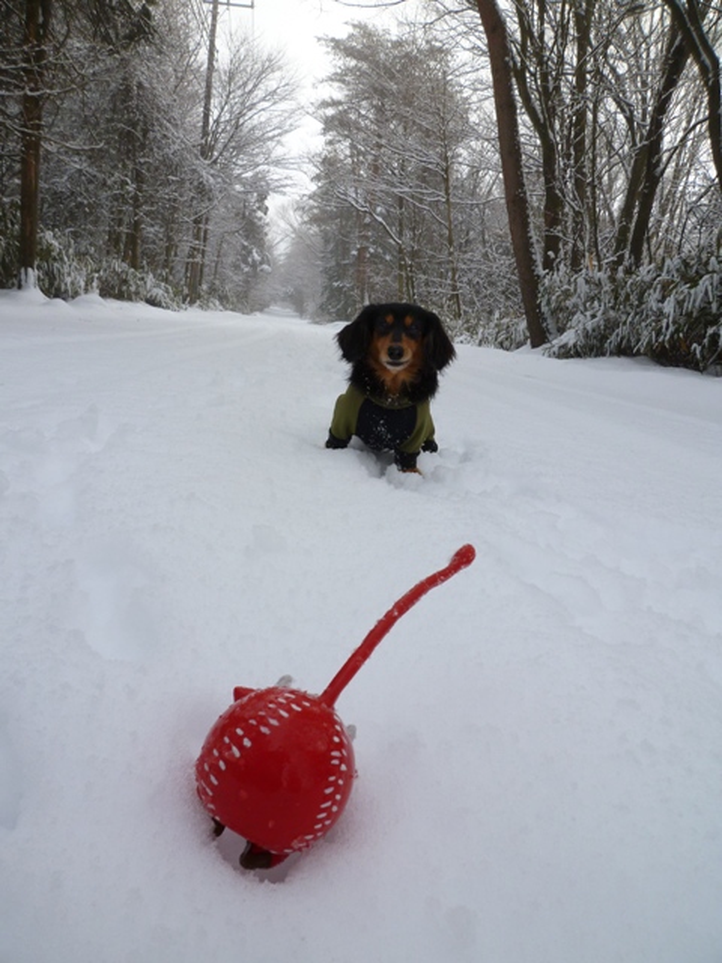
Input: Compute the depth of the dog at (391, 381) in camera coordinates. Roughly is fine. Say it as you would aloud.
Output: One hundred twenty-nine centimetres.
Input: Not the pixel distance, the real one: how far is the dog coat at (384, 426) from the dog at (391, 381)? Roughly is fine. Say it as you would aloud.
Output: Eleven centimetres.
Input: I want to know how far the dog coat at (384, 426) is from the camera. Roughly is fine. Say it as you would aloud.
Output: One hundred twenty-four centimetres.
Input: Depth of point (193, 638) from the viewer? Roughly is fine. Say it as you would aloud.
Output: Sixty-five centimetres.
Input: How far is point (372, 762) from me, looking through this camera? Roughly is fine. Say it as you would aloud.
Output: Fifty-eight centimetres.
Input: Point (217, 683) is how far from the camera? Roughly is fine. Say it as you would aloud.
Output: Sixty-one centimetres.
